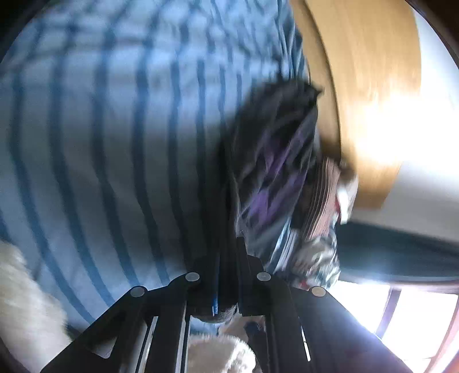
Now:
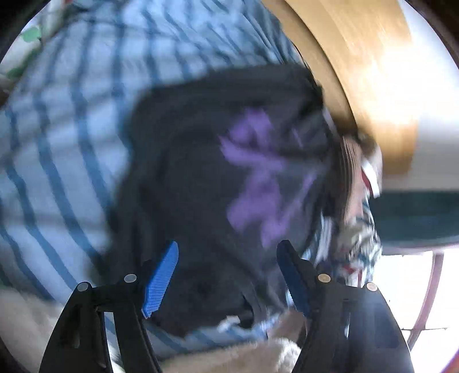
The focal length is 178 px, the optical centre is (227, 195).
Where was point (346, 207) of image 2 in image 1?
[313, 225]
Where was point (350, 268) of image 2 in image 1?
[306, 284]
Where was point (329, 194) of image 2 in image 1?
[300, 208]
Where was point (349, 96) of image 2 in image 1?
[342, 124]
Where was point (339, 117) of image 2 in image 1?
[327, 140]
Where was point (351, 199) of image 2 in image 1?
[320, 218]
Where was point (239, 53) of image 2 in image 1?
[258, 50]
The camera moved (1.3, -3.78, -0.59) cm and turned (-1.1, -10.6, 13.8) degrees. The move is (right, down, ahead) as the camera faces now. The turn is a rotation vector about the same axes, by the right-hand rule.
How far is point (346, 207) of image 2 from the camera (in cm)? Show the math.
In image 1: (313, 225)
Lens distortion: too large to triangulate
Depth by eye ≈ 49.7 cm
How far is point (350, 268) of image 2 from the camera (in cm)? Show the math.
In image 1: (306, 284)
Lens distortion: too large to triangulate
Depth by eye ≈ 56.2 cm
